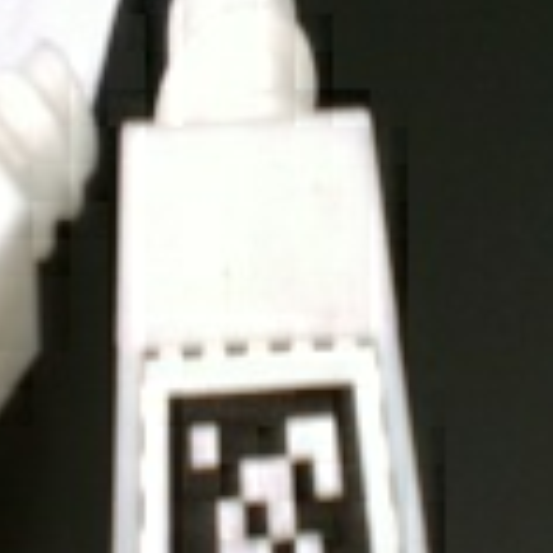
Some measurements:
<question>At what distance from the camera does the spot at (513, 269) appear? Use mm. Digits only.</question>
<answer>209</answer>
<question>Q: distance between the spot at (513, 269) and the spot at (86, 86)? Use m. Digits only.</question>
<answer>0.119</answer>
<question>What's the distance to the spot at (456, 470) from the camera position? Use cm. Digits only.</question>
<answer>18.2</answer>
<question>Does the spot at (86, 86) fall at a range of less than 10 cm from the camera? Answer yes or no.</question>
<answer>no</answer>
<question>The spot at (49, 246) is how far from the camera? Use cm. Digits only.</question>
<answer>16.4</answer>
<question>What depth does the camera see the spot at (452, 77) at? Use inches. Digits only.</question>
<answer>9.1</answer>
